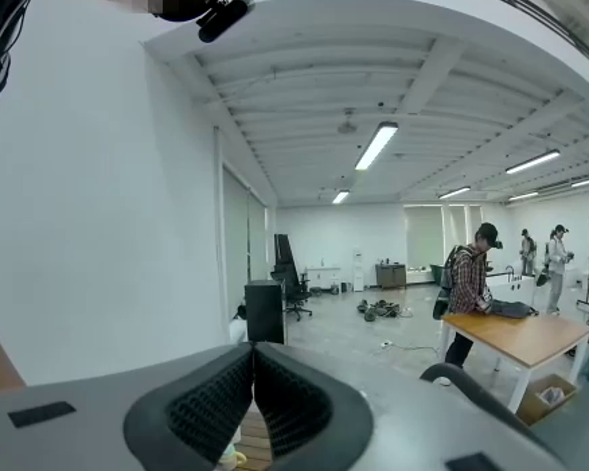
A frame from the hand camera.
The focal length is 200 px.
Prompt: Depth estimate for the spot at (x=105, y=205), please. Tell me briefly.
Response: Maybe 0.59 m.

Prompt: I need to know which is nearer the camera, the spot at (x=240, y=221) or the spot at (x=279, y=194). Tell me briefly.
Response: The spot at (x=240, y=221), by the look of it.

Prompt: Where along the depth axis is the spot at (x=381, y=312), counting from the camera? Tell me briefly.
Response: The depth is 3.62 m.

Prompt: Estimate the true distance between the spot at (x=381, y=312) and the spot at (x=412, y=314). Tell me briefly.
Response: Approximately 0.61 m.

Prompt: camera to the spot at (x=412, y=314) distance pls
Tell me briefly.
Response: It's roughly 3.54 m from the lens.

